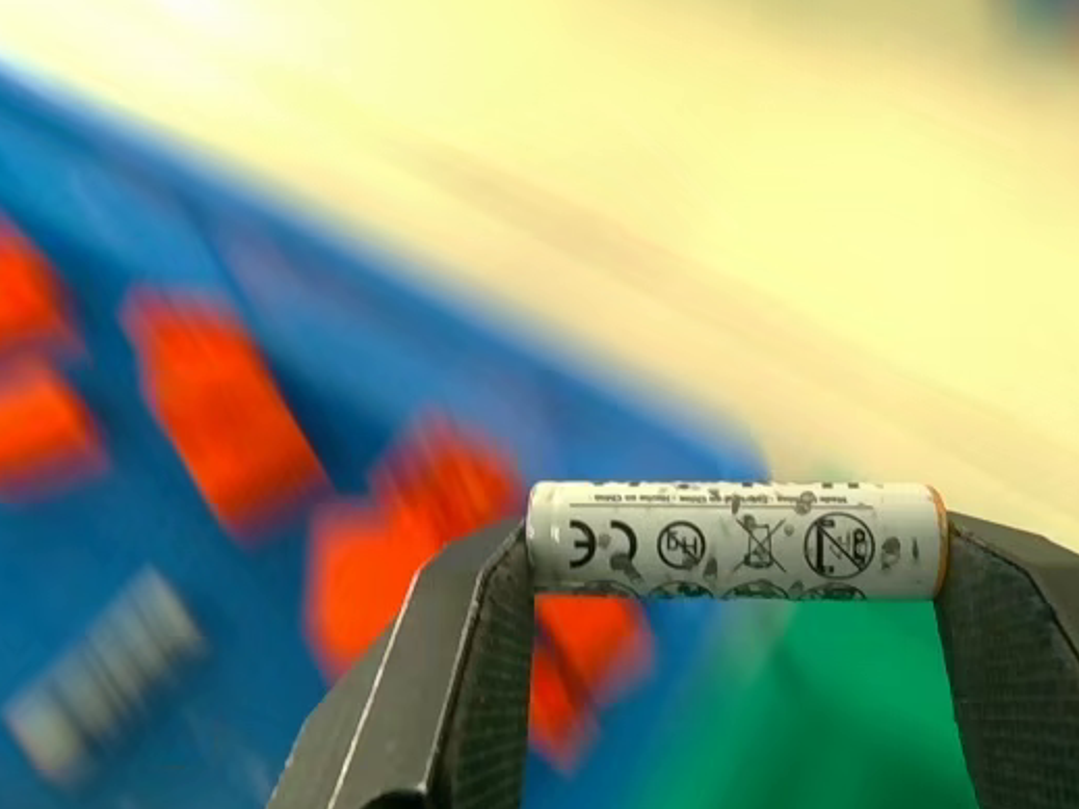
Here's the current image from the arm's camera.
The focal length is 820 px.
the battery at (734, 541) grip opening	0.5 inches
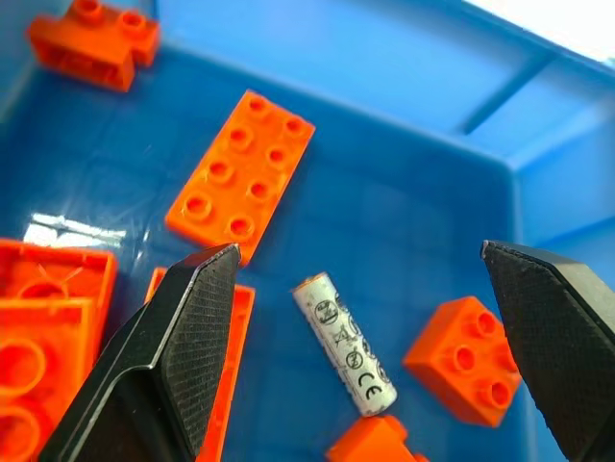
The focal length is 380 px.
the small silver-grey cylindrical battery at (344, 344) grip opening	0.5 inches
